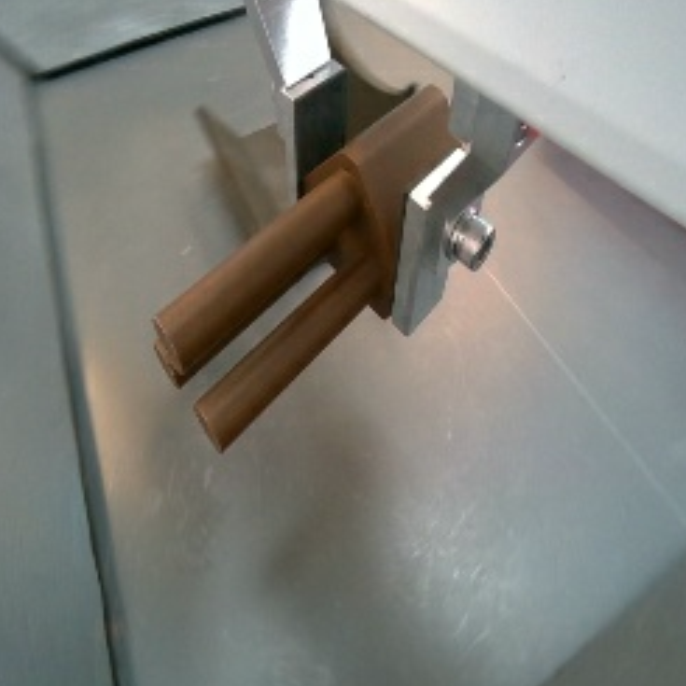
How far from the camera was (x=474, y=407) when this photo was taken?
23.9 cm

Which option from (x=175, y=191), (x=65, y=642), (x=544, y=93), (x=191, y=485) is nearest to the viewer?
(x=544, y=93)

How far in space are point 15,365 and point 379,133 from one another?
0.689ft

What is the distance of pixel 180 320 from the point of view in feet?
0.314

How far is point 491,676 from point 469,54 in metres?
0.180

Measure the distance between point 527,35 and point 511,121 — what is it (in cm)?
3.2

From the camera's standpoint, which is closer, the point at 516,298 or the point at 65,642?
the point at 65,642

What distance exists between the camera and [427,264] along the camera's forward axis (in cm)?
11.8

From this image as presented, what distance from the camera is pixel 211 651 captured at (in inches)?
7.29

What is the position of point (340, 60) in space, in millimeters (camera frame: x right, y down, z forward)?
(-2, -149, 305)

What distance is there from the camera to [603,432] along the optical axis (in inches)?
9.09

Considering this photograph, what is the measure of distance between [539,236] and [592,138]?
25.6 cm

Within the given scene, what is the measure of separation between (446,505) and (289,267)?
0.139 metres

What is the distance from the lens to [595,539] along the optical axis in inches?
8.09

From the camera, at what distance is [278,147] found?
338 mm

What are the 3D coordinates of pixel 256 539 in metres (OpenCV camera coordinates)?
(-0.041, 0.070, 0.207)

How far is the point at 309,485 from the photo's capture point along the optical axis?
8.62 inches

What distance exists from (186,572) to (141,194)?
222 millimetres

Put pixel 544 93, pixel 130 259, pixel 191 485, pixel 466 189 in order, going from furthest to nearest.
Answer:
pixel 130 259, pixel 191 485, pixel 466 189, pixel 544 93

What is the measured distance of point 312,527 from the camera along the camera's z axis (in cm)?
20.9

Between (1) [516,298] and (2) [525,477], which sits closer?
(2) [525,477]

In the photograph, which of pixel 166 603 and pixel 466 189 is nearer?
pixel 466 189

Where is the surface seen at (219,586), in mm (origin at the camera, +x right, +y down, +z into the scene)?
(-56, 83, 197)
